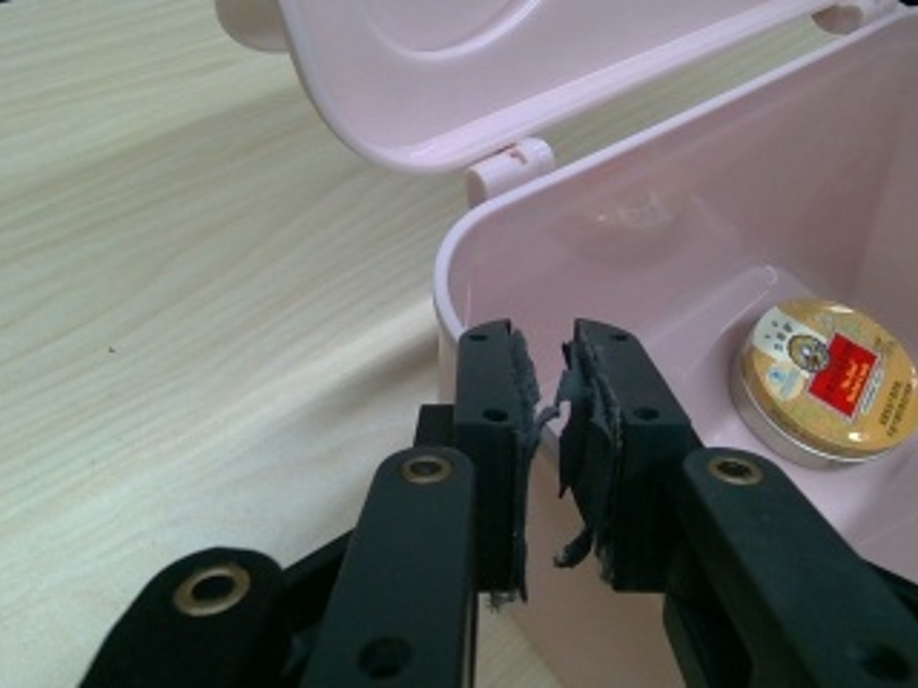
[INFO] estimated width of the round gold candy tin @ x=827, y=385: 7 cm.
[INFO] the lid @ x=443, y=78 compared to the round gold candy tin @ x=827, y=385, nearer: The lid.
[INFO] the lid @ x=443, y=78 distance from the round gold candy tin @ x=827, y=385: 19 cm.
